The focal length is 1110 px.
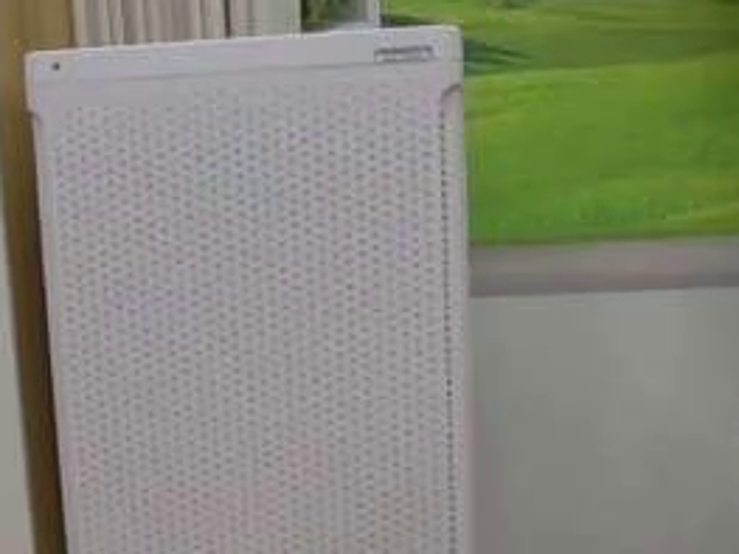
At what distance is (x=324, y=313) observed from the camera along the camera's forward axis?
143.3 centimetres

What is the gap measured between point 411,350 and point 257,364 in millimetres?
202

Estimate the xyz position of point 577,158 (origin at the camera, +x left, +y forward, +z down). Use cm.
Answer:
(-34.6, 190.8, -19.2)

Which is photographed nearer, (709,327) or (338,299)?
(338,299)

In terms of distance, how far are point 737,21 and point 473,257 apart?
1.852ft

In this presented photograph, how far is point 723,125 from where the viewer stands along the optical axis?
6.171 feet

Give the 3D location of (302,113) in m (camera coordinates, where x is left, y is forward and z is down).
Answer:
(0.086, 1.425, -0.200)

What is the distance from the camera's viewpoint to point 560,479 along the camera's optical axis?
6.398ft

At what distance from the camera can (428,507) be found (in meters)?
1.44

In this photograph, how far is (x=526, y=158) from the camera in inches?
75.42

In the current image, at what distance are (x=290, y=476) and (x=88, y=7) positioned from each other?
847 mm

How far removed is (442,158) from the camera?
140.4 centimetres

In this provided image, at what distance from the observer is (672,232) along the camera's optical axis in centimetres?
190.0

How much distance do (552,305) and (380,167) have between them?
62.1 cm

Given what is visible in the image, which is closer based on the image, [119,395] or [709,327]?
[119,395]

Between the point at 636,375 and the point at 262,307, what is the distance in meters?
0.78

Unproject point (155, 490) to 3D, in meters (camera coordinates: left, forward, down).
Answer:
(0.288, 1.469, 0.289)

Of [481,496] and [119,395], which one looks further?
[481,496]

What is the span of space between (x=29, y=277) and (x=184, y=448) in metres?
0.33

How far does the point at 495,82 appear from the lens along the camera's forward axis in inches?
75.30

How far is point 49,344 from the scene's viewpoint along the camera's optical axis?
1.56m
